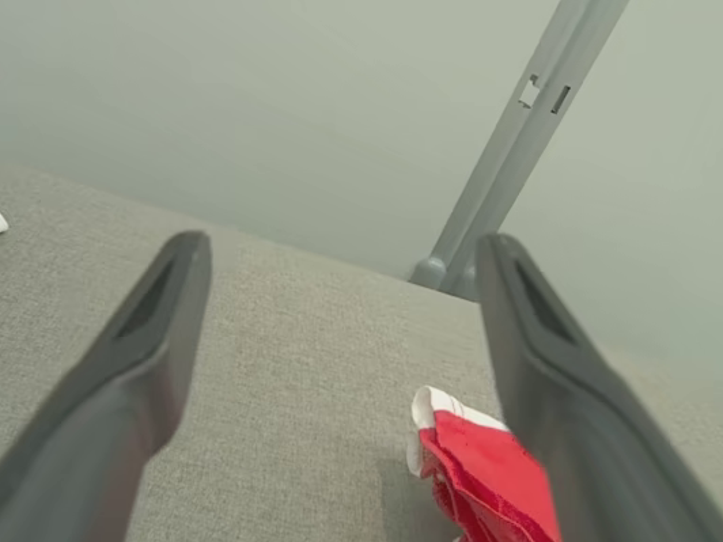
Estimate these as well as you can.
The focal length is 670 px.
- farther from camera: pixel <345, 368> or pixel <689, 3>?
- pixel <689, 3>
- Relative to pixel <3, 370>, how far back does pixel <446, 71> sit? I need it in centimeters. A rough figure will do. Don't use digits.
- forty-two centimetres
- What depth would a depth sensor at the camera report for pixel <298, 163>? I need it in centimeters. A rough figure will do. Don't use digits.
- seventy-five centimetres
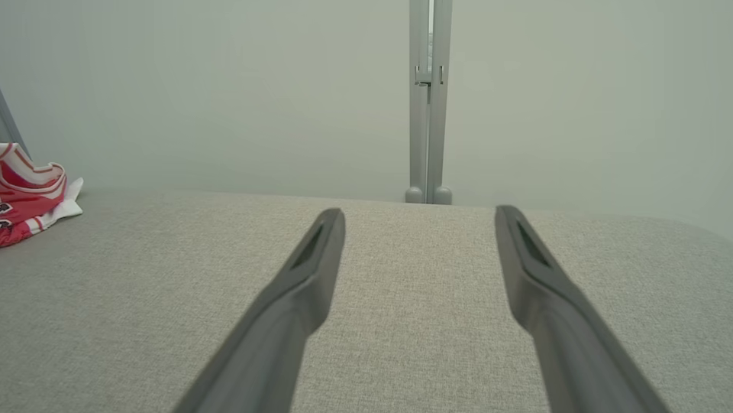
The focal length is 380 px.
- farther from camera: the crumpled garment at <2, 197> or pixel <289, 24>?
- pixel <289, 24>
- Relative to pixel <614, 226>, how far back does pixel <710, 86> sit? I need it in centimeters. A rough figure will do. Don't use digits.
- fifteen centimetres
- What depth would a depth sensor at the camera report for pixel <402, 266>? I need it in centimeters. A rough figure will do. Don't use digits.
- thirty-seven centimetres
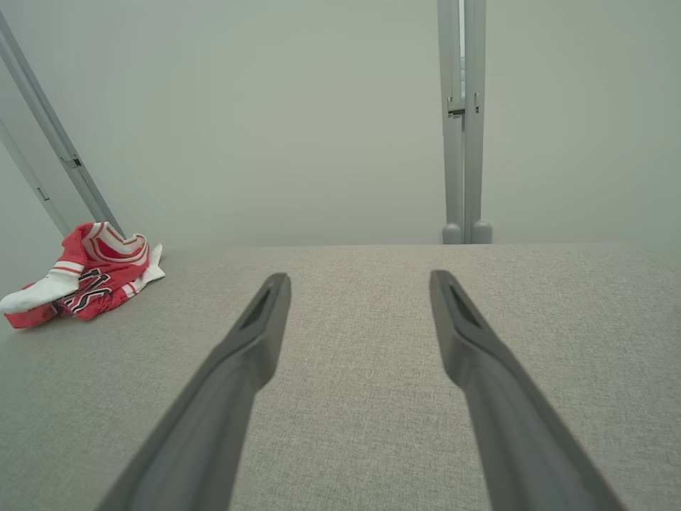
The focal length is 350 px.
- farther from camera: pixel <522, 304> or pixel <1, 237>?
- pixel <1, 237>
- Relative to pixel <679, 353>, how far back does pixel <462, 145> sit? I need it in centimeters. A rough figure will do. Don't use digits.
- forty centimetres
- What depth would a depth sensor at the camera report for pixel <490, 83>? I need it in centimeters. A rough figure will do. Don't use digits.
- fifty-nine centimetres
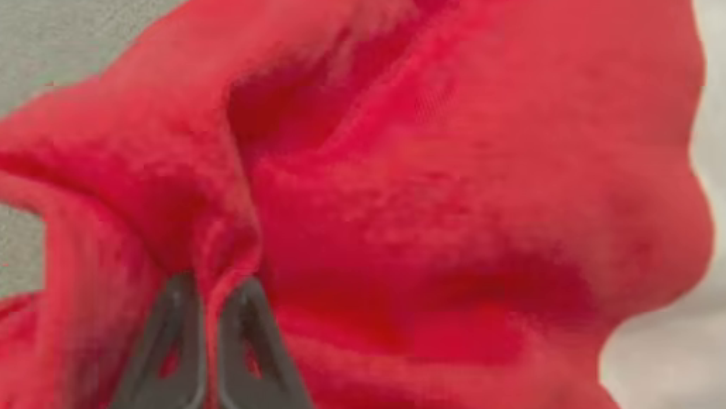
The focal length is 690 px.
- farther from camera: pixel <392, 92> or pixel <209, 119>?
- pixel <392, 92>
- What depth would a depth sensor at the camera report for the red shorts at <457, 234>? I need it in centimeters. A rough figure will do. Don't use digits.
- twelve centimetres
